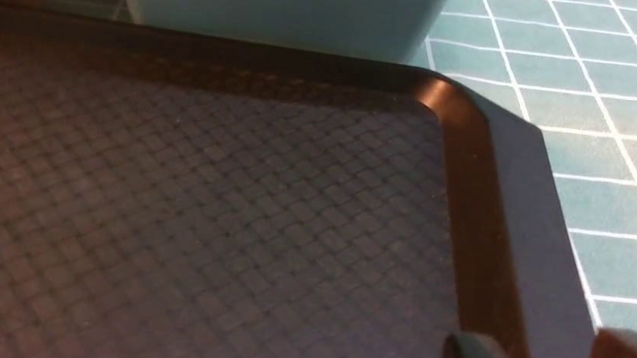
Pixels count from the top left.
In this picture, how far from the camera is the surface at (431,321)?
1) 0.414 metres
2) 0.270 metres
2
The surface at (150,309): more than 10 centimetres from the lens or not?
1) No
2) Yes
2
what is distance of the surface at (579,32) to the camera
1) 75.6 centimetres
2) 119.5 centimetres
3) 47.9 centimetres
3
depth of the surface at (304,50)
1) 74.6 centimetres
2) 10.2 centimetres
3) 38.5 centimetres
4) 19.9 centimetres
3
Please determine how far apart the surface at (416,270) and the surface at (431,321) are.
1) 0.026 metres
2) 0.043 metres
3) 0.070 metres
1
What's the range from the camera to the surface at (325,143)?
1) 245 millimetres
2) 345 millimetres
2
